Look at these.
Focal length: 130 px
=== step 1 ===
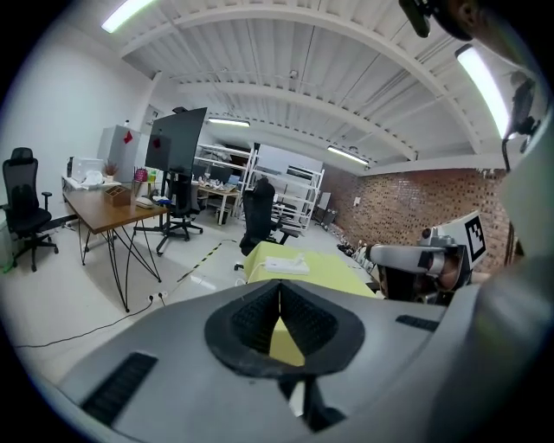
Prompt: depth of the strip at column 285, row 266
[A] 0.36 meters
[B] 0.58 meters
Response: [B]

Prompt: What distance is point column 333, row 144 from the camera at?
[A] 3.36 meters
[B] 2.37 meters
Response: [A]

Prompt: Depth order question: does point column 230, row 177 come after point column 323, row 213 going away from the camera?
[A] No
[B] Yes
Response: [A]

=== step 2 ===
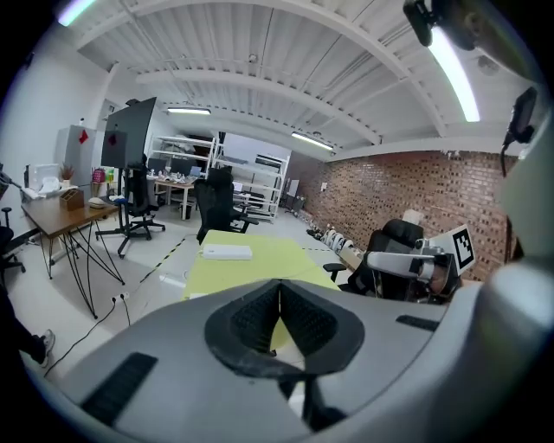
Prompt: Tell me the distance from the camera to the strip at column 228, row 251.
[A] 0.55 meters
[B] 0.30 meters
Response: [A]

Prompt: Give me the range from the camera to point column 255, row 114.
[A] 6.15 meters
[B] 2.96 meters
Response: [B]

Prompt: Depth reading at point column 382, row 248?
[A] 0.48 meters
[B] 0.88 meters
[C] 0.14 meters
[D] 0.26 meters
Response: [B]

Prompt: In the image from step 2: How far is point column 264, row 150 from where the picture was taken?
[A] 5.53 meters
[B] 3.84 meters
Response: [A]

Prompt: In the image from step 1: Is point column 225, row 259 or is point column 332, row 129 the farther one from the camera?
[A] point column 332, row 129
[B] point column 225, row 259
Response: [A]

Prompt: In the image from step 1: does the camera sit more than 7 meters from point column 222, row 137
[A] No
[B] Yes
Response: [A]

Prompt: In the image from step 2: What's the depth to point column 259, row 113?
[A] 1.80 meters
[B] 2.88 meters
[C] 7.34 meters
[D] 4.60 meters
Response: [B]

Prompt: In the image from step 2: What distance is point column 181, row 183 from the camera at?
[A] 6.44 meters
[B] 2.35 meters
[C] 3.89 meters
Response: [B]

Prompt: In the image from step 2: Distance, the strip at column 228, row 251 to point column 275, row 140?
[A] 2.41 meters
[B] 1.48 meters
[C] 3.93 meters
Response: [C]

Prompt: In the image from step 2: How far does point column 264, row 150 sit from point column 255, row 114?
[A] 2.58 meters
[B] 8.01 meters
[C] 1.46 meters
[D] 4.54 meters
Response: [A]

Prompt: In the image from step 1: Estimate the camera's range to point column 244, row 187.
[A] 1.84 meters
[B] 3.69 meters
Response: [B]

